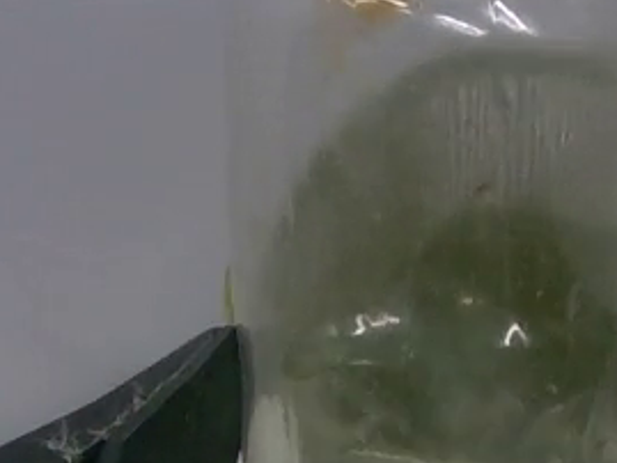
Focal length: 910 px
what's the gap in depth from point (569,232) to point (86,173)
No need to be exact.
45 cm.
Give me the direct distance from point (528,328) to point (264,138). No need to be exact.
4 cm.
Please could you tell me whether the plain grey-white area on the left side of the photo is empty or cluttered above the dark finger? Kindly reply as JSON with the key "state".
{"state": "empty"}
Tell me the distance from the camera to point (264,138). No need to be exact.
13 cm.
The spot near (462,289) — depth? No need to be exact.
12 cm.
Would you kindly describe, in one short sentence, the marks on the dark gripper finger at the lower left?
It has pale, scratchy scuff marks along its upper edge.
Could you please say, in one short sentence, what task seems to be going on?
The gripper seems to be reaching for or handling something greenish in clear plastic.
